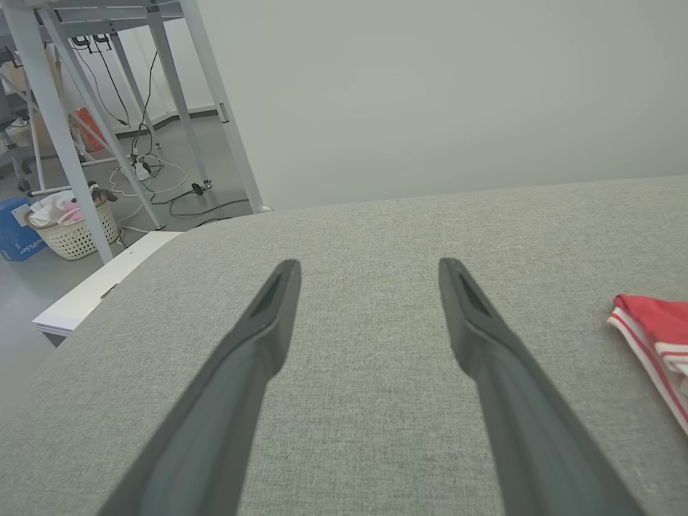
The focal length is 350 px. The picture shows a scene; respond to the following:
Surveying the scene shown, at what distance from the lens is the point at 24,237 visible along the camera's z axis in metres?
1.357

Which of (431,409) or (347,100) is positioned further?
(347,100)

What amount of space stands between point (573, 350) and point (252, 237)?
12.94 inches

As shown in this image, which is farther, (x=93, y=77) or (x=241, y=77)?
(x=93, y=77)

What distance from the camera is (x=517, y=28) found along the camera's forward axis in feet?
1.553

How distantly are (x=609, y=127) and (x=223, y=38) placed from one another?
0.638 metres

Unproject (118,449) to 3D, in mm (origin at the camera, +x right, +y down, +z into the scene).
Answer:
(-139, 119, 218)

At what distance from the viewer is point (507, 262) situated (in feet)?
0.924

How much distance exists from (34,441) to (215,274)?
0.597 ft

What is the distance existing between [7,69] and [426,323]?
276.0cm

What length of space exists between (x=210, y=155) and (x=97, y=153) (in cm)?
114.9

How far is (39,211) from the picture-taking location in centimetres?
118.2

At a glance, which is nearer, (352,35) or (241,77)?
(352,35)

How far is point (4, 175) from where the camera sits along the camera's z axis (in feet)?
7.747

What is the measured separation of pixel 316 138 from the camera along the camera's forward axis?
2.085ft

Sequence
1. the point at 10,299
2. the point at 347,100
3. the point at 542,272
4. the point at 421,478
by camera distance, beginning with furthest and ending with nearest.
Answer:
the point at 10,299
the point at 347,100
the point at 542,272
the point at 421,478

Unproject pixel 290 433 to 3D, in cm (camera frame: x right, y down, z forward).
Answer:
(-3.1, 10.1, 20.5)

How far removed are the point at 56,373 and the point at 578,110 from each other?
72.7 centimetres

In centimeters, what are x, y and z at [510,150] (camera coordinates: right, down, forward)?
(28.3, -18.4, 57.8)

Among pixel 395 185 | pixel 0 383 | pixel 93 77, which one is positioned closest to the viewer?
pixel 395 185

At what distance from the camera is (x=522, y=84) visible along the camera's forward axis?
1.690 ft

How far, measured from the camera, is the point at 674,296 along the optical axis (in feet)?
0.731

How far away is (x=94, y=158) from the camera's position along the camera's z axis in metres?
2.451
